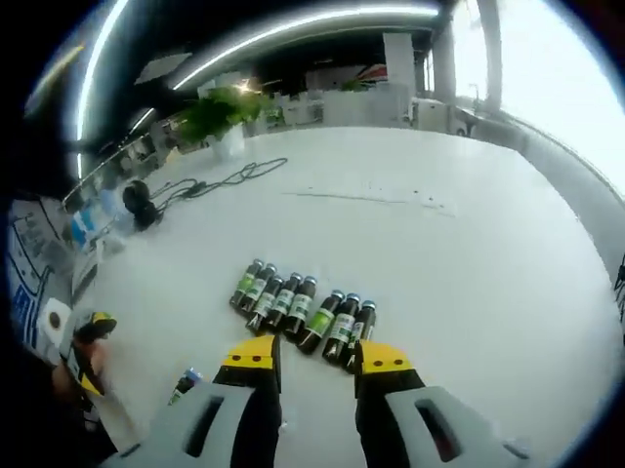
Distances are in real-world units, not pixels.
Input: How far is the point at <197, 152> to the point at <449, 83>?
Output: 145.5 inches
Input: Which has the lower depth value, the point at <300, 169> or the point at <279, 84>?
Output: the point at <300, 169>
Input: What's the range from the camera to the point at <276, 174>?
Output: 19.7 inches
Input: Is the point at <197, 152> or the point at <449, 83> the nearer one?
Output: the point at <197, 152>
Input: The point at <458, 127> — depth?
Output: 65.3 inches
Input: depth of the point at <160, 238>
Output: 14.8 inches
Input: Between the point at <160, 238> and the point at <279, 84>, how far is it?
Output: 198.6 inches
